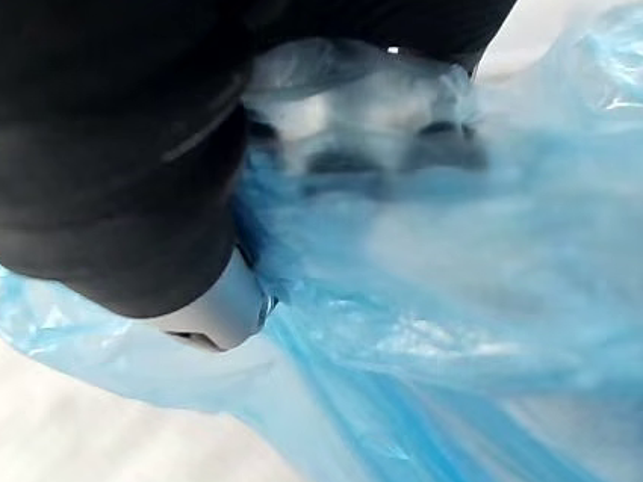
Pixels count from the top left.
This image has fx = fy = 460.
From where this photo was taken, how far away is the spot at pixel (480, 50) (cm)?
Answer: 8.2 cm
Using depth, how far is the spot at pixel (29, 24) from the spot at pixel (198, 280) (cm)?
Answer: 4.7 cm
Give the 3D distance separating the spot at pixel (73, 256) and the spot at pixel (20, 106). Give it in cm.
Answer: 2.5 cm
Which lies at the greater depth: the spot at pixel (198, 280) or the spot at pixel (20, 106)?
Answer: The spot at pixel (198, 280)
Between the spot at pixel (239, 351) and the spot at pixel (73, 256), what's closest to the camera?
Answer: The spot at pixel (73, 256)
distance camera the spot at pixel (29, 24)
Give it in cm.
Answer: 3.4 cm
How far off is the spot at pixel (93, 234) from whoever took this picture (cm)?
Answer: 5.6 cm
